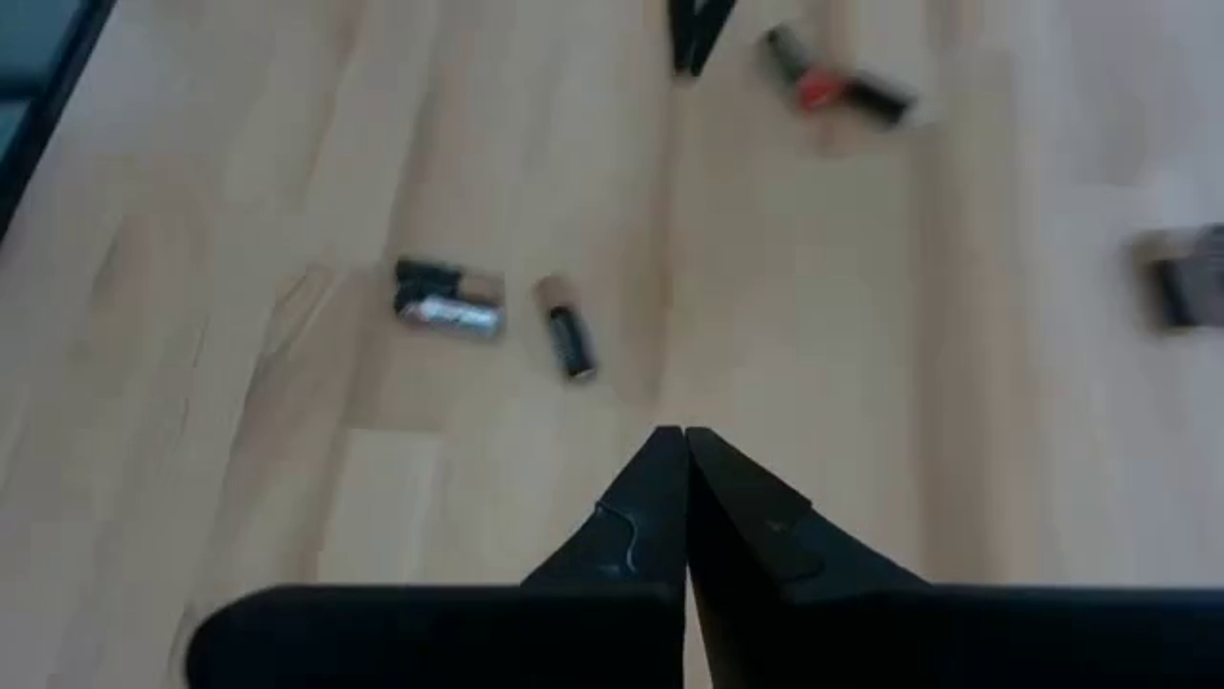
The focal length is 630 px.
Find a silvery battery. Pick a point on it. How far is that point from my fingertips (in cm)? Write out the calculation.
Where the fingertips would meet: at (676, 454), depth ≈ 10.9 cm
Silvery battery: at (479, 318), depth ≈ 27.7 cm
Forward = object depth - fingertip depth = 27.7 - 10.9 = 16.8 cm
Right of the fingertips ≈ -7.2 cm
Down from the fingertips ≈ -3.2 cm
Straight-line distance = sqrt(forward^2 + right^2 + down^2) = sqrt(16.8^2 + (-7.2)^2 + (-3.2)^2) = 18.6 cm
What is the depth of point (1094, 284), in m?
0.287
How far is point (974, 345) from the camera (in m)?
0.279
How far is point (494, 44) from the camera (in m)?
0.345
